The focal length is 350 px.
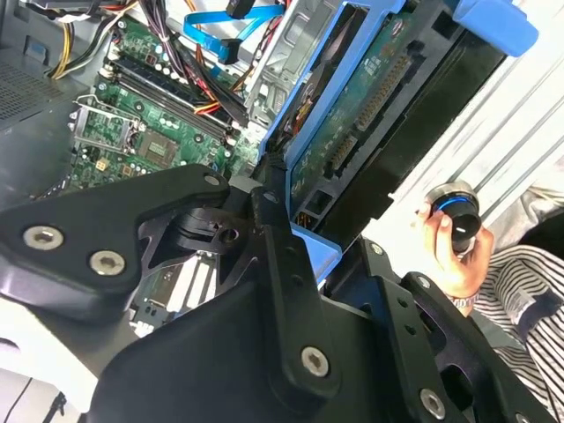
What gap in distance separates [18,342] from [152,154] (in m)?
0.394

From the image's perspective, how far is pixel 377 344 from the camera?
0.272ft

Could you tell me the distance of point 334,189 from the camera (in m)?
0.122

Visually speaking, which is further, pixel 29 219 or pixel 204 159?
pixel 204 159

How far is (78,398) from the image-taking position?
0.061m

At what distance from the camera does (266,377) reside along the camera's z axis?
0.207 ft

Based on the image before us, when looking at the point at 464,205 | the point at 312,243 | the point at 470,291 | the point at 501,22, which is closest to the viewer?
the point at 501,22

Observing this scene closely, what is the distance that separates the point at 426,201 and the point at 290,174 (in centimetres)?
37.8

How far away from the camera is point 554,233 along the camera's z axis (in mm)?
677

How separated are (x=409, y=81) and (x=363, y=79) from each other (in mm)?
18

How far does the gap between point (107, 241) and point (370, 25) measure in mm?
111

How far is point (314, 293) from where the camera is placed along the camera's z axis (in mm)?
79

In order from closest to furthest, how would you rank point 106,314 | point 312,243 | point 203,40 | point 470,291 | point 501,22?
point 106,314, point 501,22, point 312,243, point 203,40, point 470,291

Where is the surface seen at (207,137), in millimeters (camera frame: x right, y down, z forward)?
(-87, -86, 419)

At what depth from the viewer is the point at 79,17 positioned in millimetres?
286

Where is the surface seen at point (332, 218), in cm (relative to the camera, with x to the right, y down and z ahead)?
(1.9, 0.3, 12.7)

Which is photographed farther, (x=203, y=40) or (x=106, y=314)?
(x=203, y=40)

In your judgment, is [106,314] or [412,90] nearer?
[106,314]

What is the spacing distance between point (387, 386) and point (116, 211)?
0.069 meters

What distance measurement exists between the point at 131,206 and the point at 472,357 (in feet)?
0.315

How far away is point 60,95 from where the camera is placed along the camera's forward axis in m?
0.358

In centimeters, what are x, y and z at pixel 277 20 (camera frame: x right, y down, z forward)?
(-0.3, -16.4, 30.1)

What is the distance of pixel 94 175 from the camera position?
45.0cm
